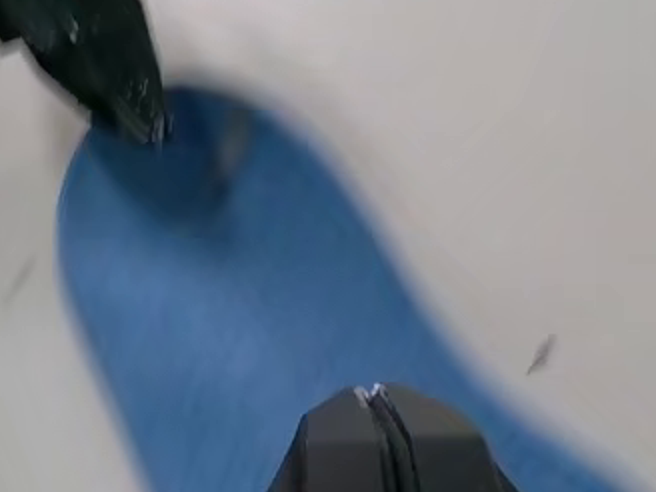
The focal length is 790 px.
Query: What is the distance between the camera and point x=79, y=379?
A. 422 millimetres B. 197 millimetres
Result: B.
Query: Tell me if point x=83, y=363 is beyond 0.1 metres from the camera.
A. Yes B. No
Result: A.
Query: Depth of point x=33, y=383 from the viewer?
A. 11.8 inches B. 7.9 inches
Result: B.
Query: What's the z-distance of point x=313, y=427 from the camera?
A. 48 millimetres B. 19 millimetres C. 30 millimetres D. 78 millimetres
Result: D.
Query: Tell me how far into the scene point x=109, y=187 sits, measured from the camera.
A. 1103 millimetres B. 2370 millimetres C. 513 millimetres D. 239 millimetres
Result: D.
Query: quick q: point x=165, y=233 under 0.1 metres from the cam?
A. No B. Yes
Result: A.
